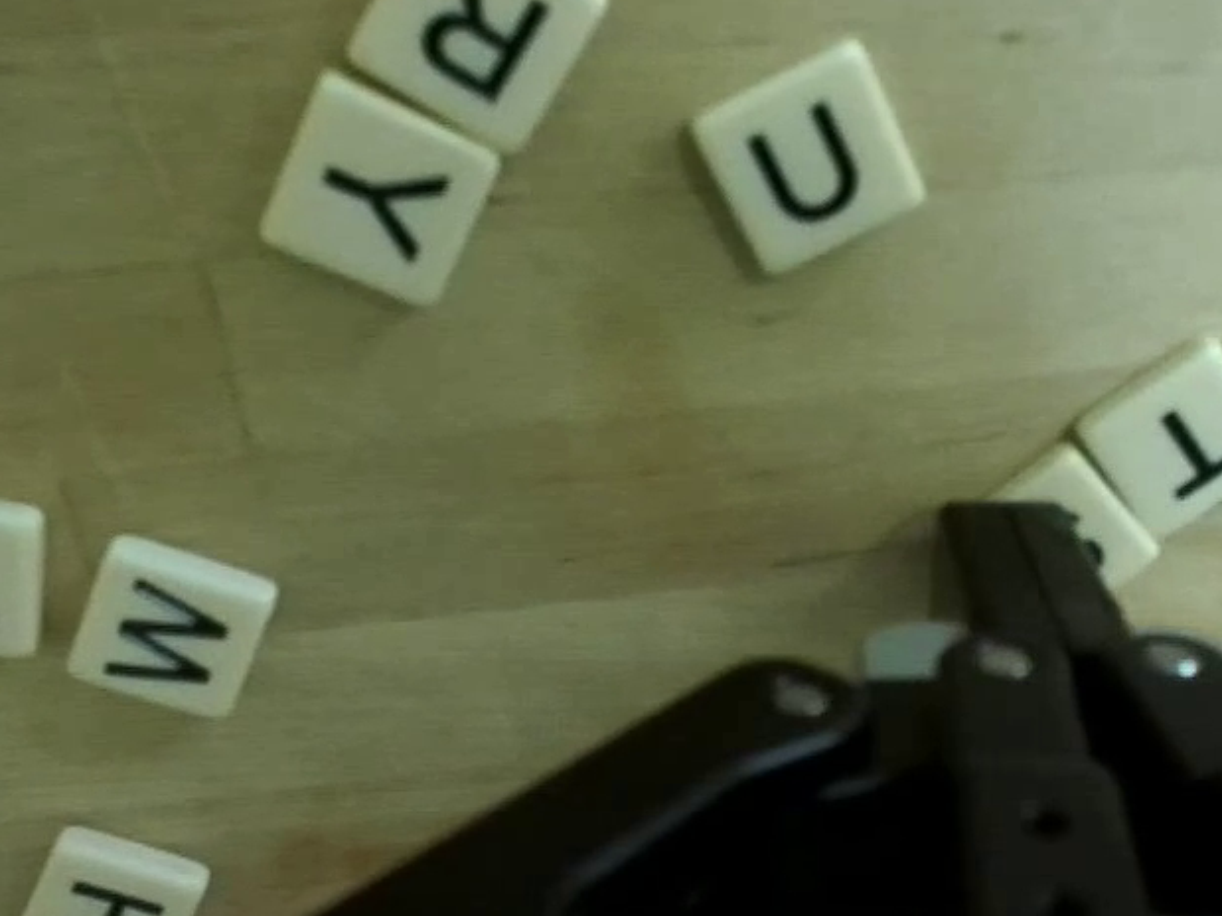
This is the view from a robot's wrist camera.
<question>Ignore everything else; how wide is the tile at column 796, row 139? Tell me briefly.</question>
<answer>Maybe 0.019 m.</answer>
